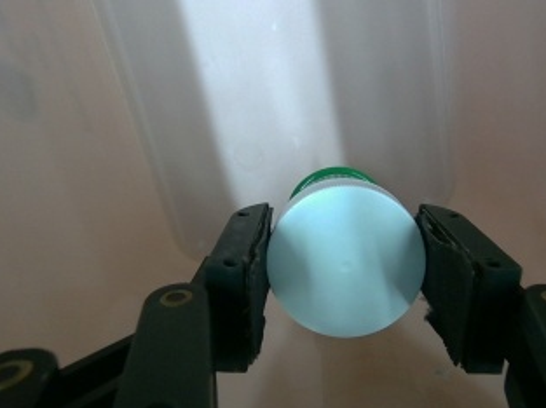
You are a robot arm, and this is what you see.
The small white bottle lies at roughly 3 inches from the camera.
